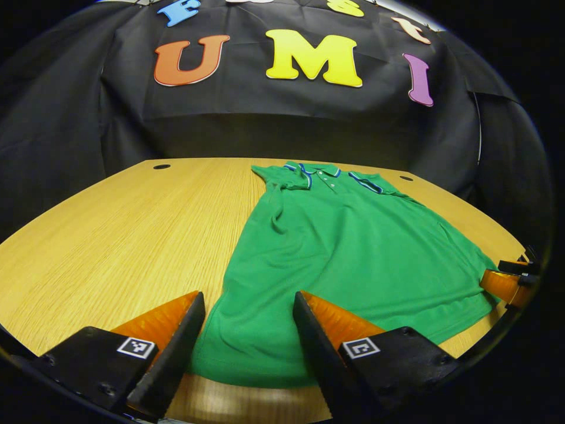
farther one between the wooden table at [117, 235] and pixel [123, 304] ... The wooden table at [117, 235]
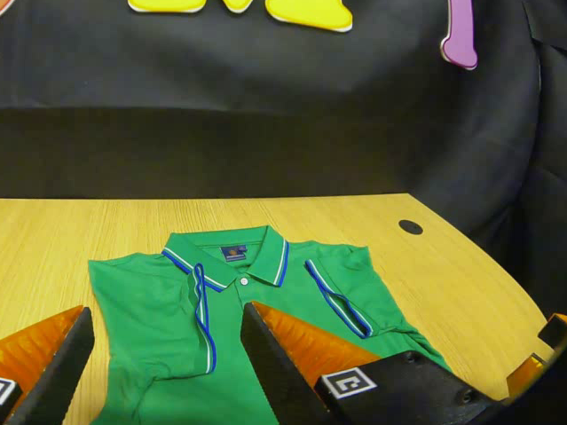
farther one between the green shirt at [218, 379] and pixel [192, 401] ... The green shirt at [218, 379]
